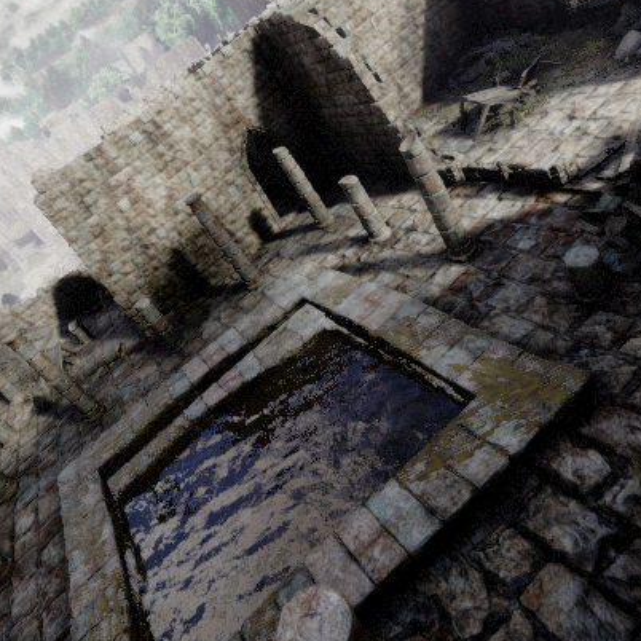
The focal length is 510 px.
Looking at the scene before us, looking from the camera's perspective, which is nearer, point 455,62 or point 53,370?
point 53,370

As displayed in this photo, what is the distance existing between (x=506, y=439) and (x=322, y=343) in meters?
6.22

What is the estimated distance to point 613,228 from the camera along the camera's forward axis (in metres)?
11.0

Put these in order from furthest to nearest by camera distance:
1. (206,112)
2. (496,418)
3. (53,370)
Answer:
(206,112) > (53,370) > (496,418)

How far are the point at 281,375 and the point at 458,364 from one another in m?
5.24

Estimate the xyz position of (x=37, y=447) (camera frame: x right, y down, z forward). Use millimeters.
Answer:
(-9963, 4391, 17542)

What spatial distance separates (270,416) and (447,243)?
240 inches

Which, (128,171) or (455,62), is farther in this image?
(455,62)

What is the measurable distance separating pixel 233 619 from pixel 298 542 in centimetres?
166

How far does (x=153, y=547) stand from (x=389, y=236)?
10.4m

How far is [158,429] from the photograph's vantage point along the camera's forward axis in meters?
14.5

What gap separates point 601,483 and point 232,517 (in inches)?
273

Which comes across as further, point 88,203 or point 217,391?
point 88,203

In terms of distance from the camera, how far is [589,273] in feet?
31.8

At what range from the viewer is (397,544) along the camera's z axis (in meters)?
8.16

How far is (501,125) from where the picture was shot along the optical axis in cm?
1729

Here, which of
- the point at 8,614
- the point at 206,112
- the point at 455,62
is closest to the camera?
the point at 8,614

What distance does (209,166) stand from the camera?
18849 mm

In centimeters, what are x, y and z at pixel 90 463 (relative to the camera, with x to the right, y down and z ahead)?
(-656, 398, 1435)

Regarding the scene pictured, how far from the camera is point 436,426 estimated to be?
10.2 meters

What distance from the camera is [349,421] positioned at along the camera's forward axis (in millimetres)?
11382

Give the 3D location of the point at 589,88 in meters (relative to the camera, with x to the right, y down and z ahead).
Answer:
(8.33, -7.33, 16.20)

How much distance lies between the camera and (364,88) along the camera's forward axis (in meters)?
15.7
